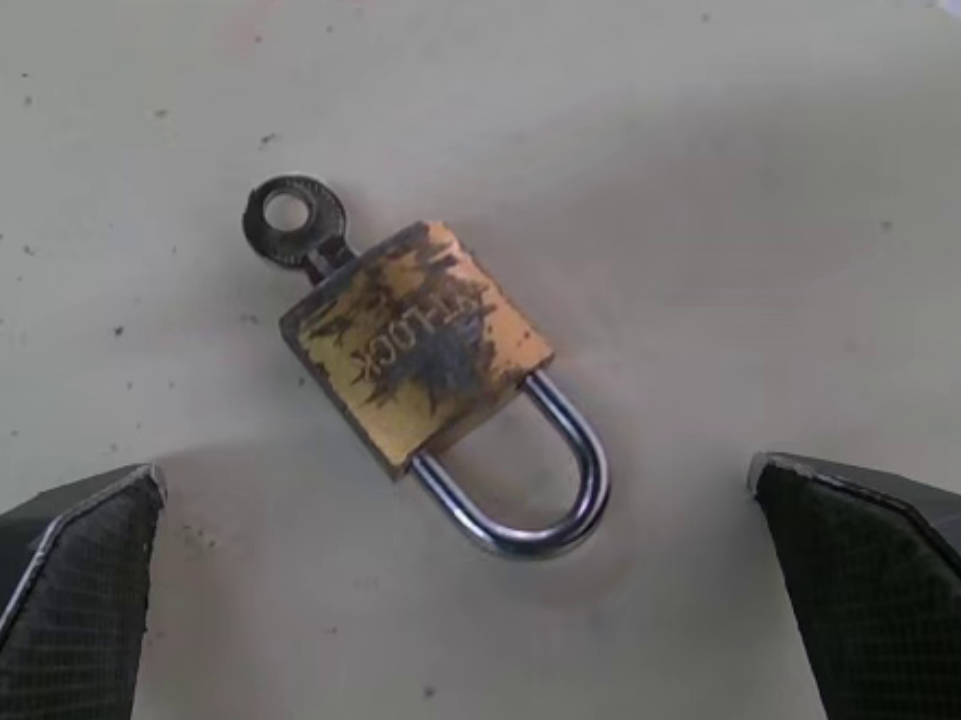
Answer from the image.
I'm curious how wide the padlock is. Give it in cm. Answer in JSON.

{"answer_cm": 2.3}

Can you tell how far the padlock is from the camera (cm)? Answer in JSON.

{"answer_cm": 9.8}

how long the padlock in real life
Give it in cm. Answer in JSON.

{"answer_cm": 5.7}

